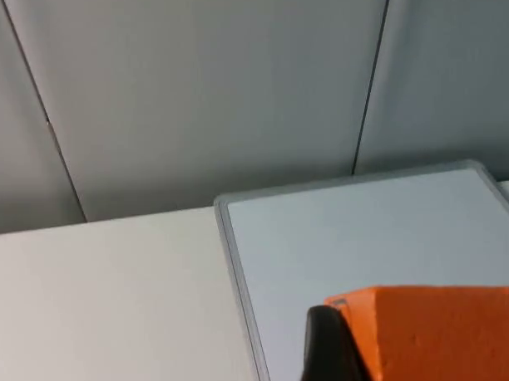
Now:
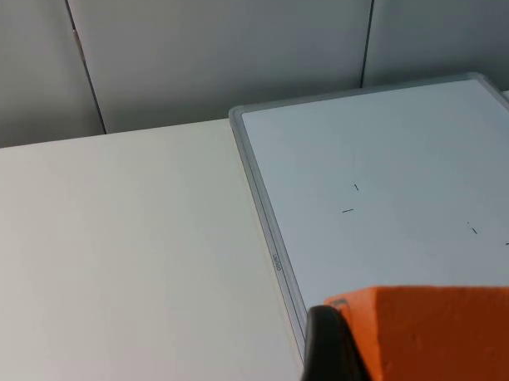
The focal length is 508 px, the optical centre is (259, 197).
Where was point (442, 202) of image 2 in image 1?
hidden
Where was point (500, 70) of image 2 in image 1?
[498, 154]
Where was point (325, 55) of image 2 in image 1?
[317, 142]
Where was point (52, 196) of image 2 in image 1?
[21, 306]
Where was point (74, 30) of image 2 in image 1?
[48, 122]
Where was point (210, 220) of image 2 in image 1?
[189, 343]
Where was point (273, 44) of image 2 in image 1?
[262, 133]
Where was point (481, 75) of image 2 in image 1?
[480, 165]
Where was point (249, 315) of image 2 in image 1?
out of view
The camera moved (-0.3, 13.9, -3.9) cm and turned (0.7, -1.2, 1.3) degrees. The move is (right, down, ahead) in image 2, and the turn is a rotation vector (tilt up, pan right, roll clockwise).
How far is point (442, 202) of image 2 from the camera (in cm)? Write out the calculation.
Match in image 1: hidden, so can't triangulate
Depth ≈ 58.8 cm
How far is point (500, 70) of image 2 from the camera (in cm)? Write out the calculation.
Match in image 1: (498, 154)
Lens distortion: small
Without the rotation = (498, 154) rotated by (-0.7, 1.2, -1.3) degrees = (510, 154)
Shift in y = 154 − 70 = 84 px
Pixels from centre = 154 − 197 = -43 px
Depth = (focal length × move down − pixels from centre × move ahead) ÷ shift = (508 × 13.9 − (-43) × (-3.9)) ÷ 84 = (7061.2 − 167.7) ÷ 84 = 6893.5 ÷ 84 = 82.1 cm
